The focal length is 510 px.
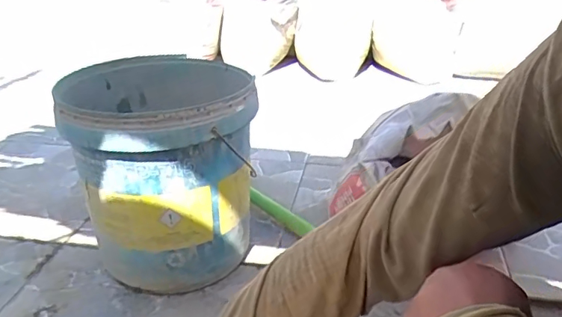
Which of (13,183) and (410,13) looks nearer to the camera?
(13,183)

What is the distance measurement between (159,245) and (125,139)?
190 mm

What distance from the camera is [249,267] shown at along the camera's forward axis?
91.2 centimetres

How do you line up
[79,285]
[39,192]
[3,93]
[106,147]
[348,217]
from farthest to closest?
[3,93]
[39,192]
[79,285]
[106,147]
[348,217]

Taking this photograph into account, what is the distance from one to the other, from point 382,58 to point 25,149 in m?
1.171

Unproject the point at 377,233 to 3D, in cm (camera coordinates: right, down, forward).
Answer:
(7.8, 6.1, 41.6)

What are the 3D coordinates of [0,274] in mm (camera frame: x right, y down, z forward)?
(-493, 203, 898)

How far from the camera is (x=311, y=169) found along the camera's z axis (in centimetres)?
122.2

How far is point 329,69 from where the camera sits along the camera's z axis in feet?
5.995

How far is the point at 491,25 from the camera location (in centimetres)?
195.8

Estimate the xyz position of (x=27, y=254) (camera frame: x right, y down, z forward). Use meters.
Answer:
(-0.469, 0.178, 0.944)

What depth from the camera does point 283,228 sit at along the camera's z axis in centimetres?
102.1

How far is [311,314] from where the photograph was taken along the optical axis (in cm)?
44.5

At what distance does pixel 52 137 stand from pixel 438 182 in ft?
3.973

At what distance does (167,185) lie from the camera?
743 millimetres

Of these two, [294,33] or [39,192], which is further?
[294,33]

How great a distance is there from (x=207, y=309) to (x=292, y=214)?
0.299 m

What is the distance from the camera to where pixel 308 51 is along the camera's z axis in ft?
6.109

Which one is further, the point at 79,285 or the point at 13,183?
the point at 13,183

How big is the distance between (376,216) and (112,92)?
2.137 feet

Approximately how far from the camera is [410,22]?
1792 millimetres

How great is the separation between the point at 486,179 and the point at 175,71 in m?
0.715

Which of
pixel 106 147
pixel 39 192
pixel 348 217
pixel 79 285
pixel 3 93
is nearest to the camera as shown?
pixel 348 217
